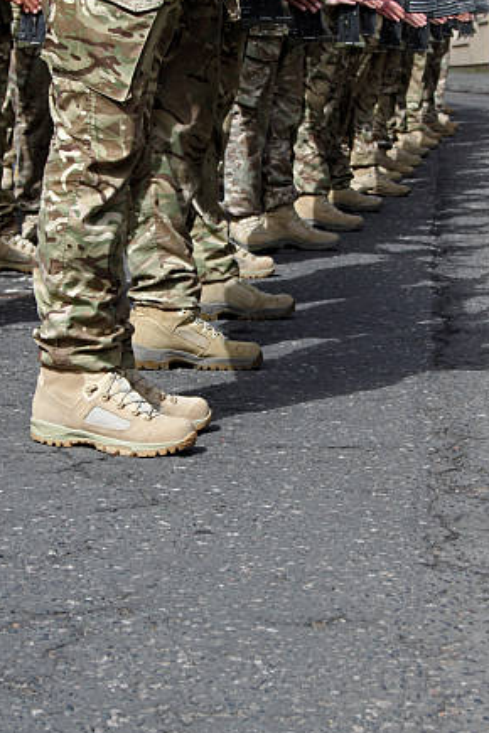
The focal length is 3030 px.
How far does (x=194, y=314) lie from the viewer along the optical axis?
8566 millimetres

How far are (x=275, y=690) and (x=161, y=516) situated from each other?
1656mm

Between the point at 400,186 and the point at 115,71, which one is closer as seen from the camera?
the point at 115,71

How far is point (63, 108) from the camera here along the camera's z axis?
22.1ft

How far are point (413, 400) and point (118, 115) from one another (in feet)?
5.62

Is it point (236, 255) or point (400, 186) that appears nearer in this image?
point (236, 255)

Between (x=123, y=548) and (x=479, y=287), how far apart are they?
6.57m

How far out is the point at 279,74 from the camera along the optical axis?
1414 cm

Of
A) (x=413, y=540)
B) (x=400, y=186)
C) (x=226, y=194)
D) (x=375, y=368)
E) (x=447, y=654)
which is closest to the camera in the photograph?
(x=447, y=654)

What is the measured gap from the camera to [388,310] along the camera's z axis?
10.9m

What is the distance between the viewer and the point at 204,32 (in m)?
8.04

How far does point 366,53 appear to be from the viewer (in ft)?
60.2

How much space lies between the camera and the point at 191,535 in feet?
18.8

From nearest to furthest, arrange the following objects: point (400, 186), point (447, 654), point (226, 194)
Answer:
point (447, 654), point (226, 194), point (400, 186)

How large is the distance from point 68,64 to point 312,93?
9.44 metres

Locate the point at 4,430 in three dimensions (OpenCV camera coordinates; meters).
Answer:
(-0.58, 0.16, 7.37)

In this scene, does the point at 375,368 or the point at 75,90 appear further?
the point at 375,368

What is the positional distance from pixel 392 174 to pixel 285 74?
301 inches

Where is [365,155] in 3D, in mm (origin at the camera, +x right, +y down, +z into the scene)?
(790, -1381, 19871)

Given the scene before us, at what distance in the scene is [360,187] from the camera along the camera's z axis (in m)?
19.5

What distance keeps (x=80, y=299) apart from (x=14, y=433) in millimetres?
598

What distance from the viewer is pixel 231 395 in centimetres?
816

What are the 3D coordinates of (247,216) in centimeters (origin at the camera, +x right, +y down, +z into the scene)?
(1, -67, 1348)
